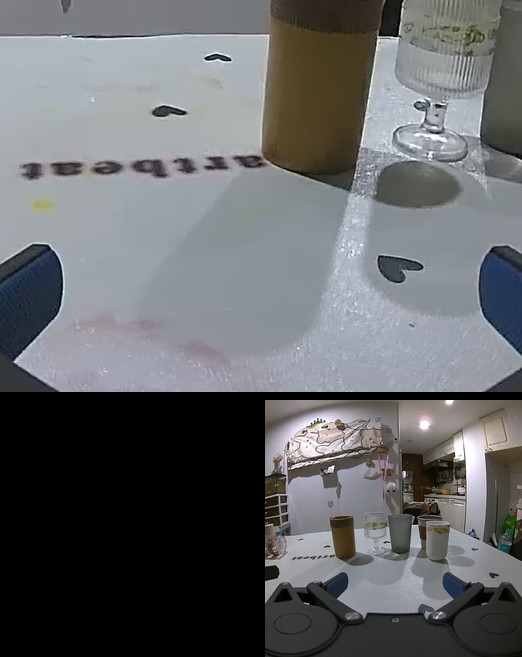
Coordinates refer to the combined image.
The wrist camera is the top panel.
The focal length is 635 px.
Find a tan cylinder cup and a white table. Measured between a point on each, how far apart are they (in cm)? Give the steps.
Tan cylinder cup: pixel (324, 74), depth ≈ 39.0 cm
White table: pixel (188, 248), depth ≈ 31.2 cm
Gap in the image plane ≈ 11.7 cm
Depth gap = 39.0 - 31.2 = 7.8 cm
Distance = √(gap in the image plane² + depth gap²) = √(11.7² + 7.8²) = 14.1 cm
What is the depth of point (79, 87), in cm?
53.6
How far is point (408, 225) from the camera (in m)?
0.353
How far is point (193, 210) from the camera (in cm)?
35.4
